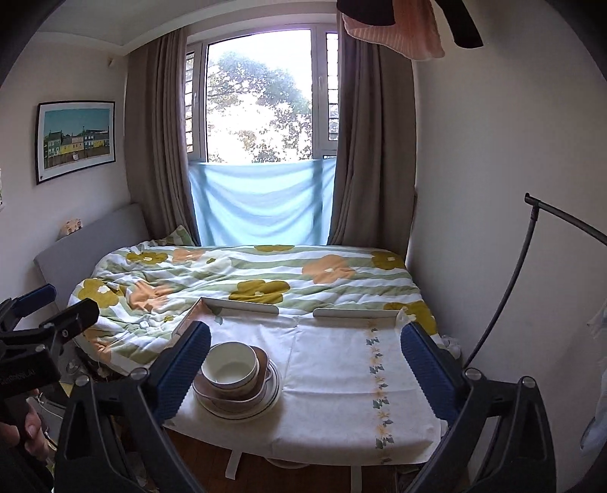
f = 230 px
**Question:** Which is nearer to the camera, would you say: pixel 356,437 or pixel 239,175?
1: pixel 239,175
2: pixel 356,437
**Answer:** 2

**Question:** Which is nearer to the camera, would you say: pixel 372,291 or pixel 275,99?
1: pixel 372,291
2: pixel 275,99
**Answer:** 1

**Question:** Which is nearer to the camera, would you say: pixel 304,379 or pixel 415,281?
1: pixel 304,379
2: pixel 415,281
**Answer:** 1

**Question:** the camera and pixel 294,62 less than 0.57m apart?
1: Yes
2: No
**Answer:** 2

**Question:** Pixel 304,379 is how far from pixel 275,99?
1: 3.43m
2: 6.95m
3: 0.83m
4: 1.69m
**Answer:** 4

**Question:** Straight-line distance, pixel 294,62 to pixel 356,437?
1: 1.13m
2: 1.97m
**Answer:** 2

